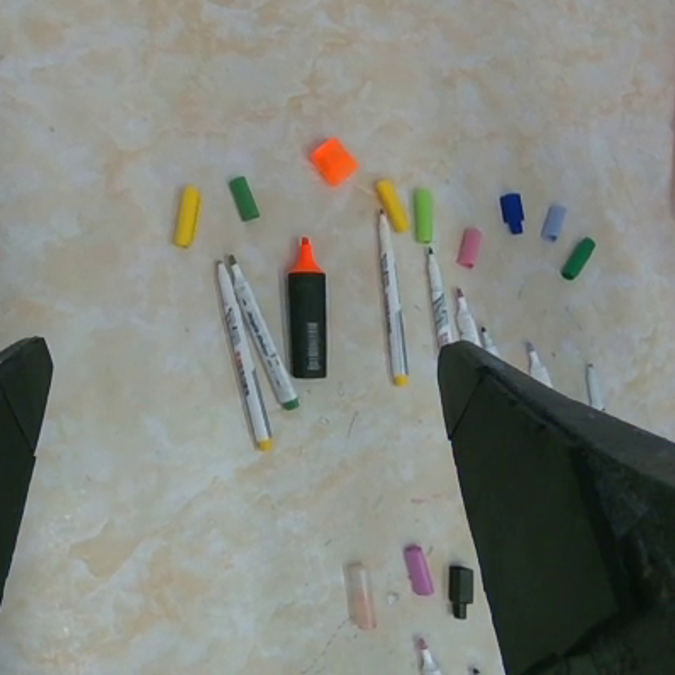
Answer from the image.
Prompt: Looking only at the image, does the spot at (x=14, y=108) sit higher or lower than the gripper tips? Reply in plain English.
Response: In the image, the spot at (x=14, y=108) appears higher than the gripper tips.

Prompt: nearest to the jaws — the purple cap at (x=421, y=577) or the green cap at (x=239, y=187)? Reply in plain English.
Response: The green cap — that one's closer.

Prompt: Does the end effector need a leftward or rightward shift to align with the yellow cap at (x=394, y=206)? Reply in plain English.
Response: Going by the photo, right.

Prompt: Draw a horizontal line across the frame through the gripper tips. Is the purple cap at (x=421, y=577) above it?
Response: No.

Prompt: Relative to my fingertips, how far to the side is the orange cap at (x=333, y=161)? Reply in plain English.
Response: Roughly 2.5 inches right for the orange cap at (x=333, y=161).

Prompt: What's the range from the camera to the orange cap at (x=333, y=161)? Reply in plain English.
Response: 19.4 inches.

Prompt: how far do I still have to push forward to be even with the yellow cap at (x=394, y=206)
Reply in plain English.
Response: 11.2 inches in the pointing direction.

